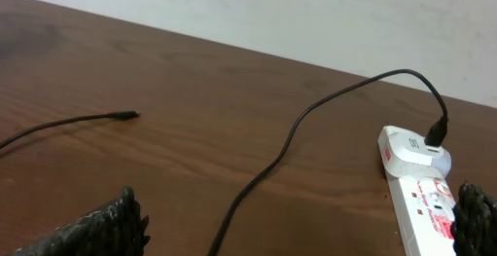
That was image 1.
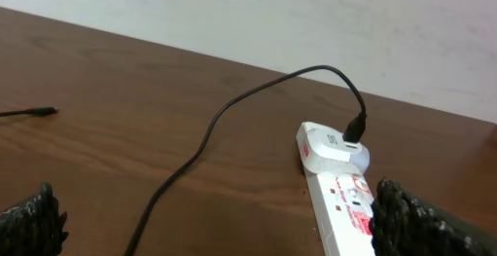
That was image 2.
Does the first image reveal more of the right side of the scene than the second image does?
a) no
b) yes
a
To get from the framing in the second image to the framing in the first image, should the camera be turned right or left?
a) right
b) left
b
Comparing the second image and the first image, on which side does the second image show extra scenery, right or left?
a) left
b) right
b
